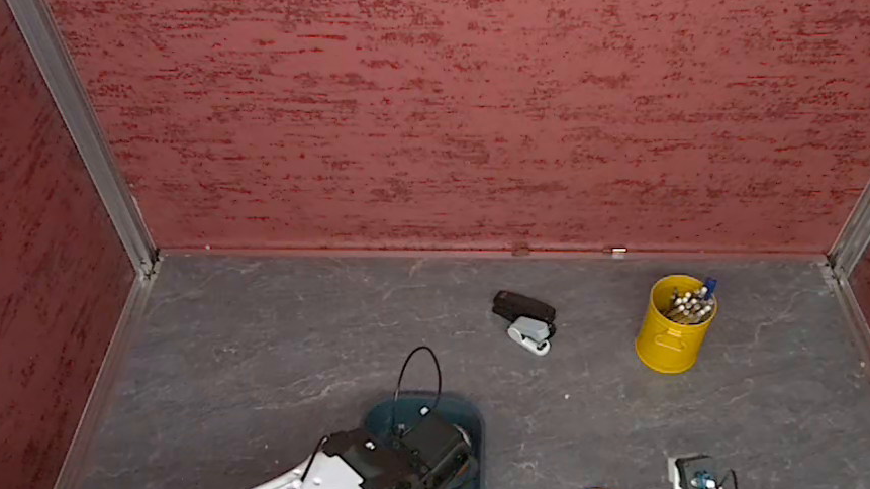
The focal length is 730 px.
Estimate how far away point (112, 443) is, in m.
1.022
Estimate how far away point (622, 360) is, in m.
1.106
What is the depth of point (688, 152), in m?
1.111
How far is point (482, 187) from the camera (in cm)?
116.4
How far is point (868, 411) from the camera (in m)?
1.056
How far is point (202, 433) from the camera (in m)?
1.015
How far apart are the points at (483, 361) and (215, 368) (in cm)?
39.9
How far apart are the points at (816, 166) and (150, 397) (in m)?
1.061
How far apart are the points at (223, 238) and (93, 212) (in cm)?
20.9
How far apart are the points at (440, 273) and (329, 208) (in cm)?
20.9
